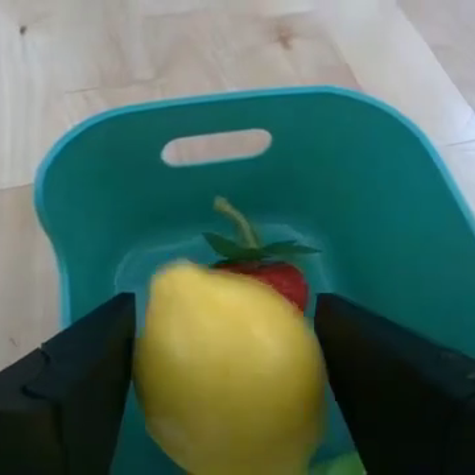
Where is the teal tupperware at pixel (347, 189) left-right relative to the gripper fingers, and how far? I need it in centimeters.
4.0 cm right
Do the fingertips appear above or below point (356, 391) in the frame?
above
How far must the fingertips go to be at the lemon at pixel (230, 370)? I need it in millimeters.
26 mm
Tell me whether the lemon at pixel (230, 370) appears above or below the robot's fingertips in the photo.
below
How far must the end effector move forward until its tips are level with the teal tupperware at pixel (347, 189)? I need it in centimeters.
3.9 cm
